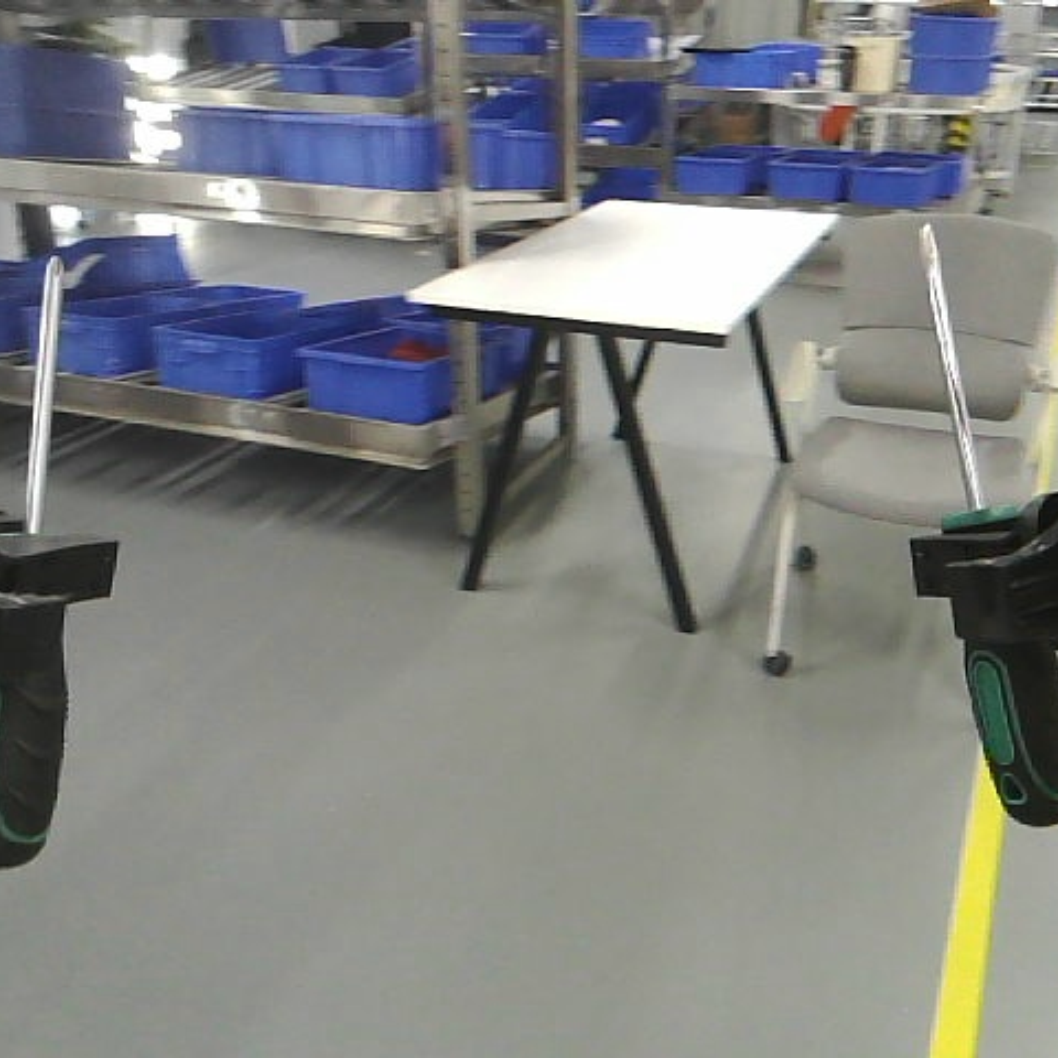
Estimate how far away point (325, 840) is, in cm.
186.9
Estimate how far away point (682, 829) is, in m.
1.871
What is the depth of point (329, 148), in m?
2.386
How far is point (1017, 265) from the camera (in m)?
2.314
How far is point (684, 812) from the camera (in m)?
1.910
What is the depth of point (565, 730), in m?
2.090
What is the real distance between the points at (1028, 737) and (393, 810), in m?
1.716
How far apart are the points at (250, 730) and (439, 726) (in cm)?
36.8
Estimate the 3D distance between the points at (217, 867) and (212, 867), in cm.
0.8
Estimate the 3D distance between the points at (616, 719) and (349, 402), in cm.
106.2
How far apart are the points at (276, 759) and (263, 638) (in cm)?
47.2
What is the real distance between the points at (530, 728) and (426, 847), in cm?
32.0
